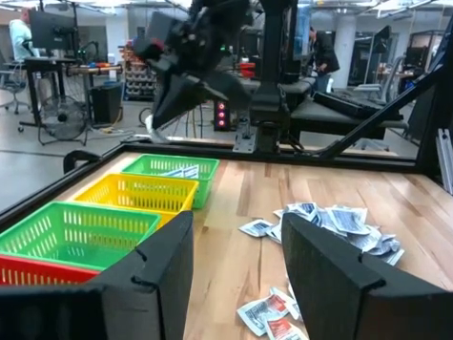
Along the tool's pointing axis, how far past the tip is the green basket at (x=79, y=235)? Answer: 0.251m
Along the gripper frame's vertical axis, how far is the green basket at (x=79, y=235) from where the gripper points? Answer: down by 0.161m
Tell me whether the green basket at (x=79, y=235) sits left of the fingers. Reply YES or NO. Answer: YES
